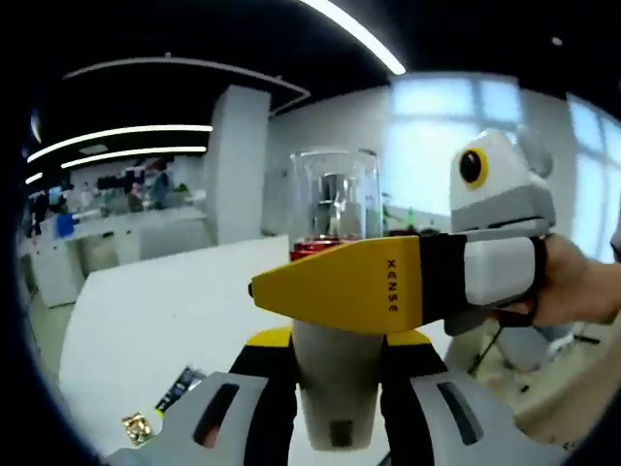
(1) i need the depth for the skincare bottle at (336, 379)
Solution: Approximately 7.3 cm.
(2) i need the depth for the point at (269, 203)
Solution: Approximately 351.0 cm.
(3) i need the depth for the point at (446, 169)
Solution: Approximately 179.2 cm.
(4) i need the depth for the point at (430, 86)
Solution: Approximately 164.7 cm.
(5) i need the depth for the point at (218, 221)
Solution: Approximately 244.5 cm.
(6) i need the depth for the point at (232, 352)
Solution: Approximately 38.3 cm.
